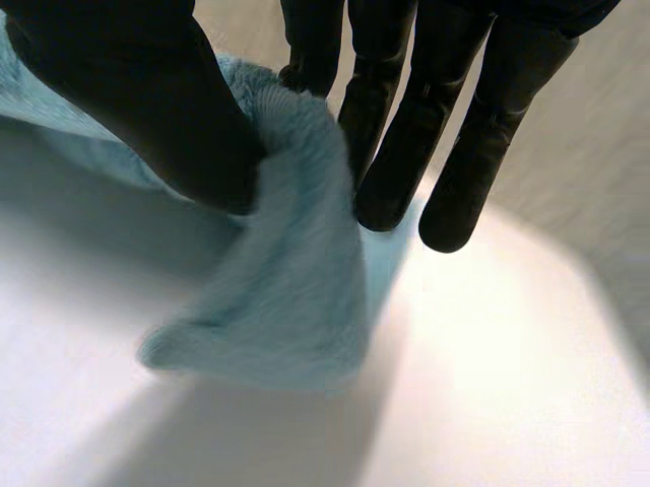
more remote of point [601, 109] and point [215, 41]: Point [215, 41]
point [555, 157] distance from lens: 60.0 centimeters
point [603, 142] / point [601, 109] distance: 4.8 centimeters
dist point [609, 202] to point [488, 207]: 17.1 centimeters
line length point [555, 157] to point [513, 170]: 6.0 centimeters
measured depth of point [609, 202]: 59.5 centimeters
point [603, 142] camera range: 57.1 centimeters
